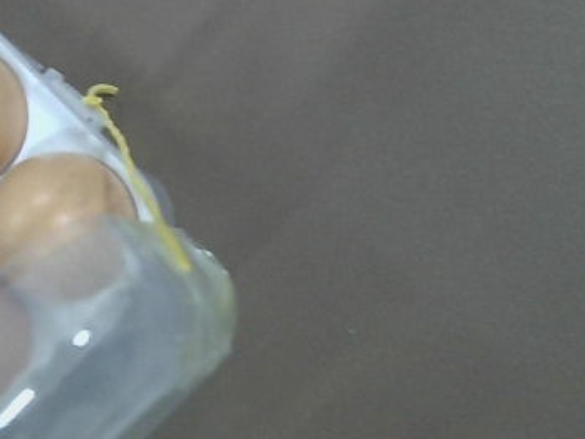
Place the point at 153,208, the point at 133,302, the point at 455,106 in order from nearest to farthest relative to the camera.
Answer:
the point at 133,302
the point at 153,208
the point at 455,106

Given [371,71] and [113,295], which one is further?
[371,71]

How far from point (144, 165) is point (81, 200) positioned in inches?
2.14

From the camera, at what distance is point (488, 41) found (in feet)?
0.806

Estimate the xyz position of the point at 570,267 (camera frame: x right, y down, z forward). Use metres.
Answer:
(0.084, 0.015, 0.246)

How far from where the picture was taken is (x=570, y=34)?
0.245 meters

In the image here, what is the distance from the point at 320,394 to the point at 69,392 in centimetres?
11.4

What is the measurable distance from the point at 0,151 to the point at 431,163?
0.130m

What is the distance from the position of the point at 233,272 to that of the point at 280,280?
0.015 metres

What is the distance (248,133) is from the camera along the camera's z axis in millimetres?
248

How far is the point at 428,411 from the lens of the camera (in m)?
0.248

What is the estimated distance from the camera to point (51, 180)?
19.8cm

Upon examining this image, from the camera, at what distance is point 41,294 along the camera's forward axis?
0.533ft

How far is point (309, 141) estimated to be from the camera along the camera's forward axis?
0.813 feet

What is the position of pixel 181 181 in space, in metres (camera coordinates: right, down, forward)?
(-0.036, -0.012, 0.249)

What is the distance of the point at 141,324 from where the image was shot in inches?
5.98

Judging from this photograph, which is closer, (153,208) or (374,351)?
(153,208)

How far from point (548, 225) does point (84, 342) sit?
0.154m

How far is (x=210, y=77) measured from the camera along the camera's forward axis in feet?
0.815

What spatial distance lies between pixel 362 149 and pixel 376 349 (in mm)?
63

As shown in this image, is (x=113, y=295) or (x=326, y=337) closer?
(x=113, y=295)

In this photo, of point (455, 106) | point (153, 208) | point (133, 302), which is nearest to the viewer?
point (133, 302)

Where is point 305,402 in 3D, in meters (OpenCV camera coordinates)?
(0.004, 0.059, 0.249)
